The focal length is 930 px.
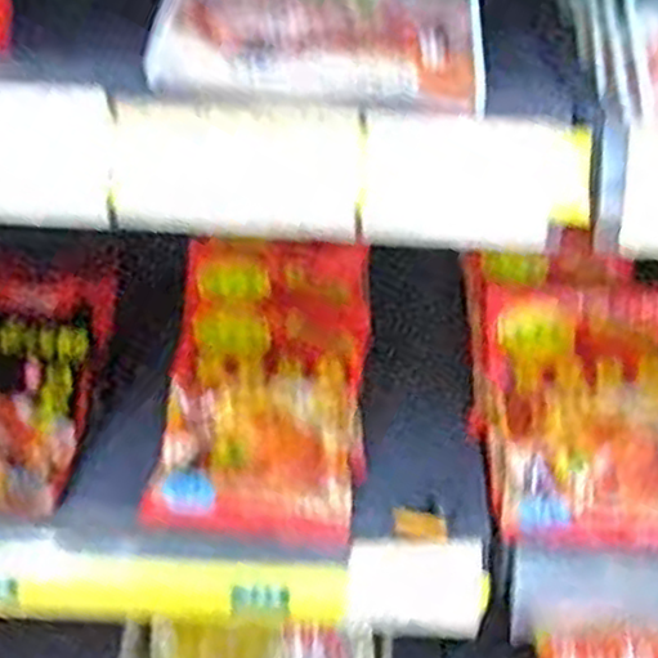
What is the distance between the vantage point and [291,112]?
1.122 ft

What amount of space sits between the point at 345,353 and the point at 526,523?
0.14 meters

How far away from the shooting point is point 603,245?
1.134 feet

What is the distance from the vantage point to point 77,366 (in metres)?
0.56

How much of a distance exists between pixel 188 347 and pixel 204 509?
98mm

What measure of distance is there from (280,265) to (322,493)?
0.16 m

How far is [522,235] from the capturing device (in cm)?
34.9

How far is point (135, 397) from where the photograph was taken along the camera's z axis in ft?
1.78

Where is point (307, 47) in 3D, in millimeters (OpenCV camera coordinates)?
(-9, -109, 355)

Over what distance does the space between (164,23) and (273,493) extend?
0.814 ft

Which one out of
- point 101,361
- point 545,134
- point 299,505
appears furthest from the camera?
point 101,361

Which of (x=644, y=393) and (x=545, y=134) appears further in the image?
(x=644, y=393)

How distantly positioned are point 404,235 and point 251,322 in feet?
0.72

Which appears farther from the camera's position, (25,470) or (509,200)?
(25,470)

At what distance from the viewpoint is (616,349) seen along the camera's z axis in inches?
20.50

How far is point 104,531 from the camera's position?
492 millimetres

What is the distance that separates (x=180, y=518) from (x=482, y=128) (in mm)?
266

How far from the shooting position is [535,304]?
530 millimetres

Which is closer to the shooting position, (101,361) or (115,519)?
(115,519)

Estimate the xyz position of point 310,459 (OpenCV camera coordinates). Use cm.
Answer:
(-0.9, 6.9, 50.2)

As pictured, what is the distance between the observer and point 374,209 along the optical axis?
34.7 centimetres

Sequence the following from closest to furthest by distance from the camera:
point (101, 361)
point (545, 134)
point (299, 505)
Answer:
point (545, 134), point (299, 505), point (101, 361)

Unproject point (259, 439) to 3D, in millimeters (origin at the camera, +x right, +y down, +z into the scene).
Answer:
(-37, 59, 505)
